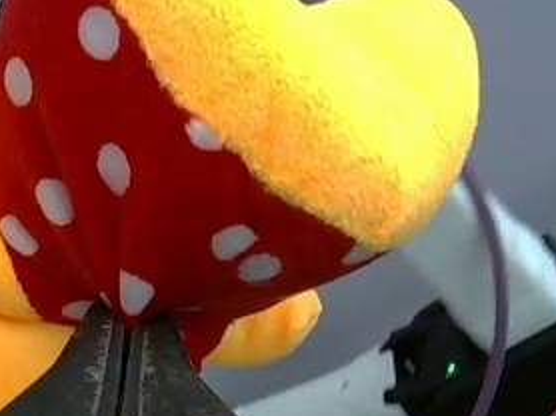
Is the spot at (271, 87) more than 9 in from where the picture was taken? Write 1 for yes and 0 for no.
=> 0
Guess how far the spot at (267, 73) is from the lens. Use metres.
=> 0.112 m.
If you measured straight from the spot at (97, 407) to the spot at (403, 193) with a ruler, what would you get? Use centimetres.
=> About 5.6 cm apart.
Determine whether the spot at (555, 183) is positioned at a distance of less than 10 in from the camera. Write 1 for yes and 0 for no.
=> 0
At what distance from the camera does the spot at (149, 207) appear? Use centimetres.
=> It's 11.7 cm away.
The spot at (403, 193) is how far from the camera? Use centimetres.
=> I'd estimate 12.0 cm.
